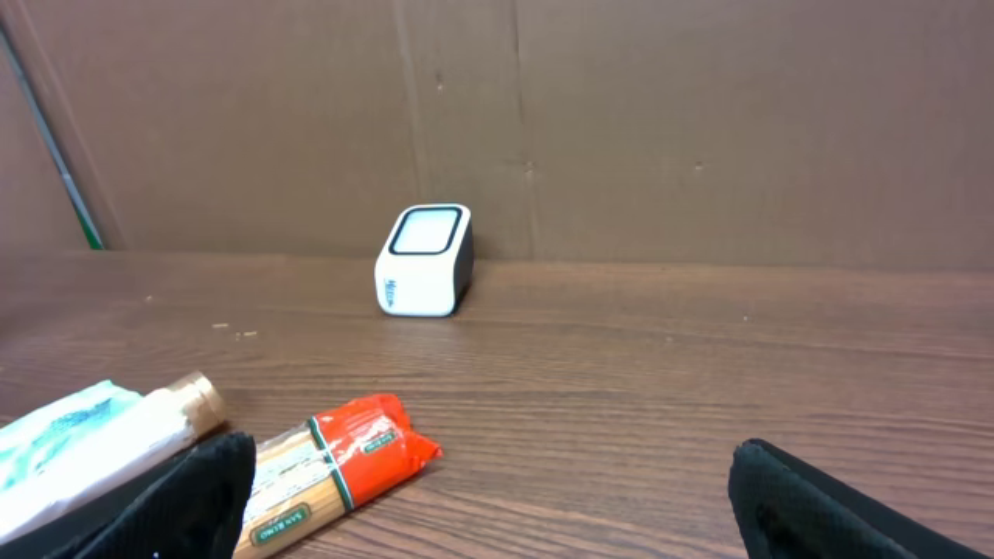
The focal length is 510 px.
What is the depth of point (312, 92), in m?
0.666
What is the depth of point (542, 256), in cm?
65.9
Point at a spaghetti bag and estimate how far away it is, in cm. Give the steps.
Location: (339, 458)
Edge pixels: (297, 429), (343, 513)
Size in the image = √((343 - 297)² + (513 - 429)²) = 96 px
True size ≈ 6.4 cm
Depth = focal length · true size / size in the image = 510 · 6.4 / 96 = 34.0 cm
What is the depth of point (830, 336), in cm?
43.7
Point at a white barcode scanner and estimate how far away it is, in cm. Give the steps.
Location: (426, 255)
Edge pixels: (378, 260), (472, 260)
Size in the image = 472 - 378 = 94 px
True size ≈ 10.6 cm
Depth = focal length · true size / size in the image = 510 · 10.6 / 94 = 57.5 cm
